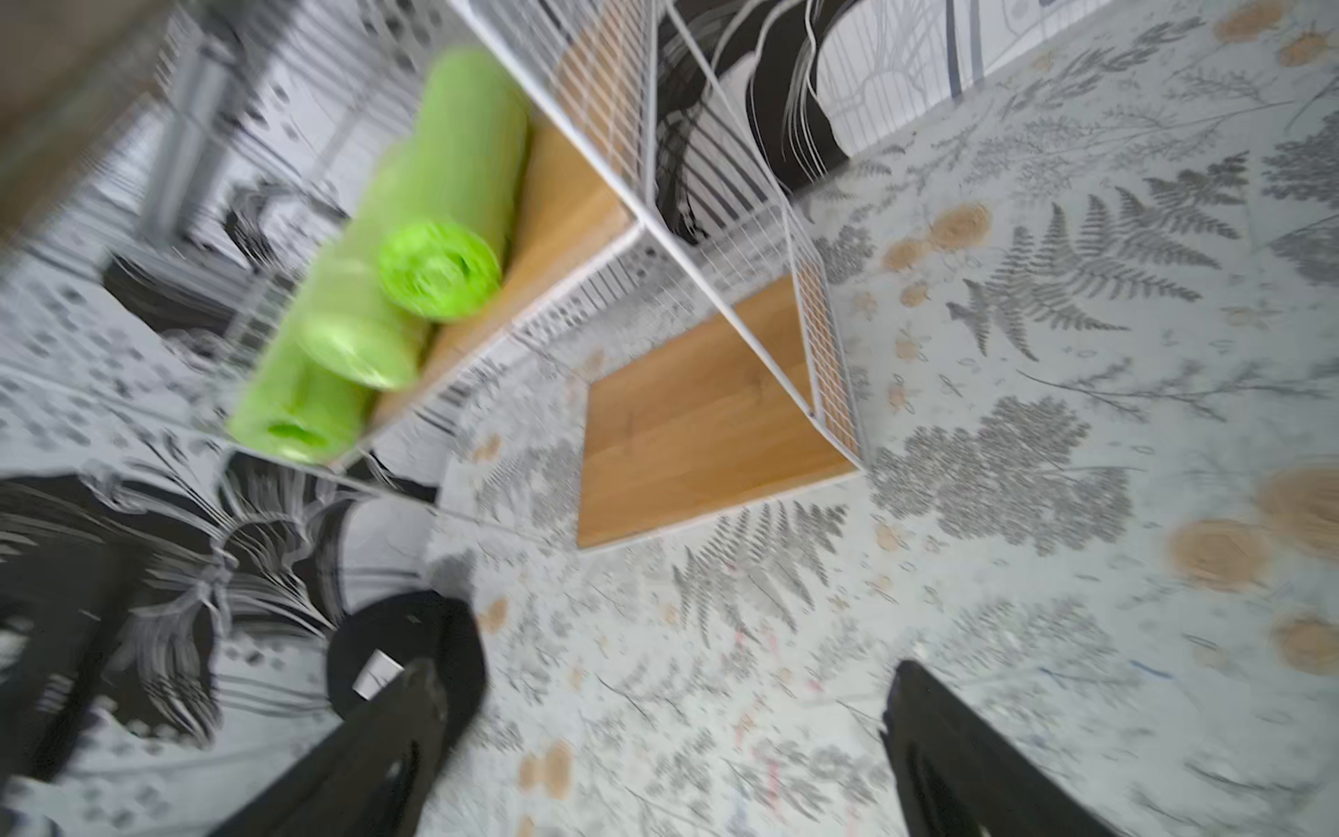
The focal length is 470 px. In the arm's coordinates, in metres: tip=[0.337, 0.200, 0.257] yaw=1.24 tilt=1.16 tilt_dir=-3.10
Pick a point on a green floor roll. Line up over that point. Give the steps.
Green floor roll: pixel (453, 196)
Where the gripper would land: (947, 718)
Gap right in the picture ~ -0.078 m
Gap up in the picture ~ 0.170 m
Picture right, in the arm's axes = (cos(yaw), sin(yaw)) = (cos(1.24), sin(1.24)) = (0.325, 0.946)
Picture up, in the arm's axes = (-sin(yaw), cos(yaw)) = (-0.946, 0.325)
Move = gap right * picture right + gap up * picture up = -0.078 * (0.325, 0.946) + 0.170 * (-0.946, 0.325) = (-0.186, -0.019) m
Goal = tip + move = (0.337, 0.200) + (-0.186, -0.019) = (0.151, 0.181) m
Length of the move = sqrt((-0.186)**2 + (-0.019)**2) = 0.187 m
Already lined up (within 0.02 m)? 0.187 >= 0.02, so no
